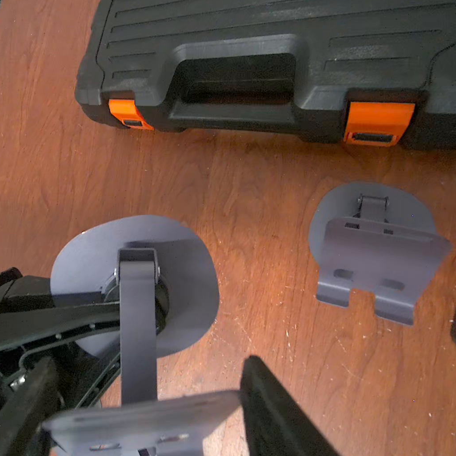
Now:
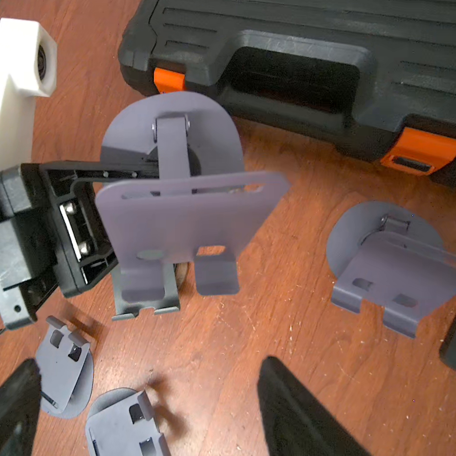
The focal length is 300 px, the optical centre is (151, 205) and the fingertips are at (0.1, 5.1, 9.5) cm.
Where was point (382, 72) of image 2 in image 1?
[314, 53]
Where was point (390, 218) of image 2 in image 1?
[365, 197]
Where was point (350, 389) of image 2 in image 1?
[361, 391]
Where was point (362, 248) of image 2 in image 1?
[329, 237]
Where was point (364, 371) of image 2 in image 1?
[373, 369]
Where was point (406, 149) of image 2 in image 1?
[359, 124]
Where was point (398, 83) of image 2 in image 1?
[332, 61]
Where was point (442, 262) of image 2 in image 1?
[409, 238]
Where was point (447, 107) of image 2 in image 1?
[385, 73]
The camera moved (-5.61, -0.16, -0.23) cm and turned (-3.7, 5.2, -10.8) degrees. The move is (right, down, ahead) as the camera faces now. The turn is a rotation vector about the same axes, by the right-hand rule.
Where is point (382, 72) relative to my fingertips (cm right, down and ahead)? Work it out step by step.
Same point in image 1: (314, 53)
Lens distortion: small
Without the rotation = (314, 53) rotated by (3.7, -5.2, 10.8) degrees = (311, 67)
Disparity in x = 311 - 382 = -71 px
Pixels from centre = 311 - 151 = 160 px
Depth = (focal length * move right - pixels from centre * move ahead) / disparity = (300 * (-5.61) - 160 * (-0.23)) / (-71) = (-1683 - (-36.8)) / (-71) = -1646.2 / (-71) = 23.2 cm
Right of the camera ≈ 18.0 cm
Down from the camera ≈ -9.6 cm
Offset = (right, down, depth) - fingertips = (18.0, -9.6, 23.2) - (0.1, 5.1, 9.5) = (17.9, -14.7, 13.7) cm
Between the fingers? no
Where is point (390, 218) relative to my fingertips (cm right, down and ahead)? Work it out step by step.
Same point in image 1: (365, 197)
Lens distortion: small
Without the rotation = (365, 197) rotated by (3.7, -5.2, 10.8) degrees = (326, 214)
Disparity in x = 326 - 390 = -64 px
Pixels from centre = 326 - 151 = 175 px
Depth = (focal length * move right - pixels from centre * move ahead) / disparity = (300 * (-5.61) - 175 * (-0.23)) / (-64) = (-1683 - (-40.25)) / (-64) = -1642.75 / (-64) = 25.7 cm
Right of the camera ≈ 20.6 cm
Down from the camera ≈ 1.0 cm
Offset = (right, down, depth) - fingertips = (20.6, 1.0, 25.7) - (0.1, 5.1, 9.5) = (20.5, -4.1, 16.2) cm
Between the fingers? no
